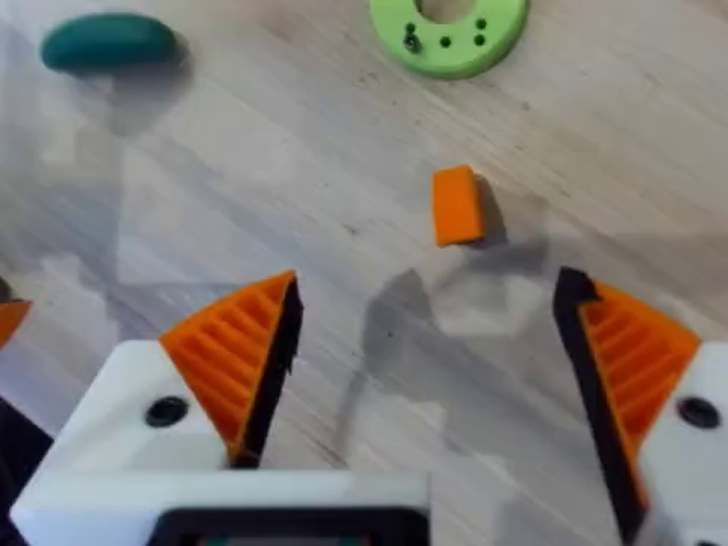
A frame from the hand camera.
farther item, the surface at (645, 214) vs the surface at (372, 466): the surface at (372, 466)
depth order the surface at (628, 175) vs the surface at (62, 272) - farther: the surface at (62, 272)
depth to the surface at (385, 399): 13.5 inches
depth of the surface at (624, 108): 11.7 inches
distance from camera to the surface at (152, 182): 14.8 inches
